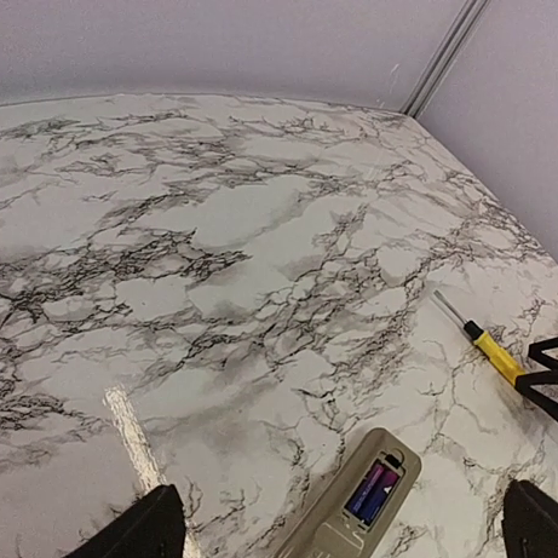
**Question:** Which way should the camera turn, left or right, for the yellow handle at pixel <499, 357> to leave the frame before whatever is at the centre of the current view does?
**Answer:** left

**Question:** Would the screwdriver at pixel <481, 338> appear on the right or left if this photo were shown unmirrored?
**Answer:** right

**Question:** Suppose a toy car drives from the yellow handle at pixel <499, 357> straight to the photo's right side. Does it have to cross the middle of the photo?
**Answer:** no

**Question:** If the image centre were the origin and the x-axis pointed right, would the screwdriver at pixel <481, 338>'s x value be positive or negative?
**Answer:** positive

